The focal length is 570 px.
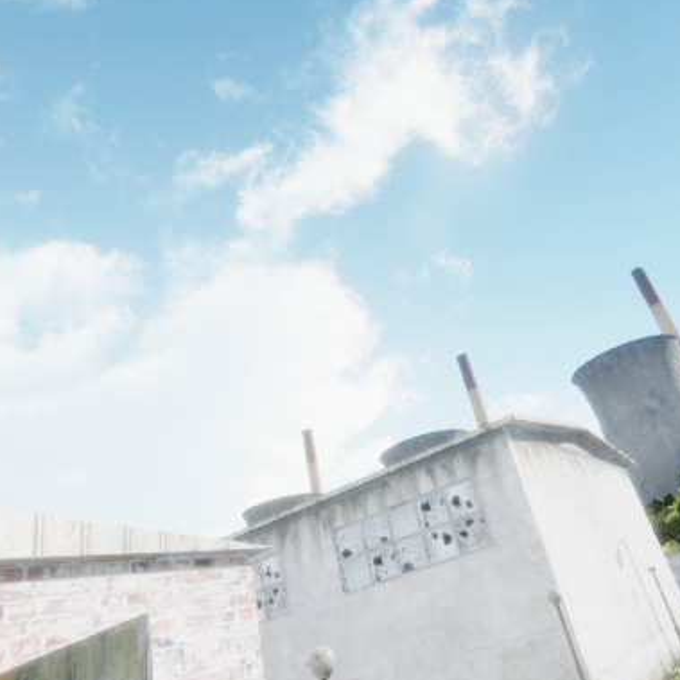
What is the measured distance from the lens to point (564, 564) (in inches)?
640

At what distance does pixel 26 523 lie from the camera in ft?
22.0

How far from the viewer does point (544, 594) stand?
15.4m

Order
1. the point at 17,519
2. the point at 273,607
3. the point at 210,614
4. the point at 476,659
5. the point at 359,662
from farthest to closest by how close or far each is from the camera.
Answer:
the point at 273,607 > the point at 359,662 > the point at 476,659 > the point at 210,614 > the point at 17,519

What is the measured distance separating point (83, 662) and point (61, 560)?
224 cm

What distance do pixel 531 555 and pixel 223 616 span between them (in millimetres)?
10383

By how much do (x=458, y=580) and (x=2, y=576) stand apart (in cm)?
1337

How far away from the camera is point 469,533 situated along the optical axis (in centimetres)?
3375

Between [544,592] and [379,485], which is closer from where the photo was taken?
[544,592]

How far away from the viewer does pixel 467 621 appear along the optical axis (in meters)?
16.5

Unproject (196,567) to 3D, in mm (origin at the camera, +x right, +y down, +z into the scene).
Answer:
(-1940, 3196, 8408)

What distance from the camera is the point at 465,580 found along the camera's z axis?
1682 cm

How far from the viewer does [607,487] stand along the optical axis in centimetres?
2444

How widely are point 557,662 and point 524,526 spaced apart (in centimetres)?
331

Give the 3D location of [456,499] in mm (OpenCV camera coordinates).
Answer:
(6097, 8225, 29298)

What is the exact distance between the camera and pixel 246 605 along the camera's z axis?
878 centimetres

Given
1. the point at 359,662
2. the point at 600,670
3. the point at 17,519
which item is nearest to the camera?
the point at 17,519

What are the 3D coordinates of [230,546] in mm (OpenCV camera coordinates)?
(-1529, 3019, 8699)

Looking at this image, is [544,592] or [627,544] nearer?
[544,592]

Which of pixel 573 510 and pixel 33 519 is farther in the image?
pixel 573 510

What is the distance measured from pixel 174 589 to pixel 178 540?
2.00 feet

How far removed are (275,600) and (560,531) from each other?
1094 inches

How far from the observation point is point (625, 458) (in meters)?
27.8
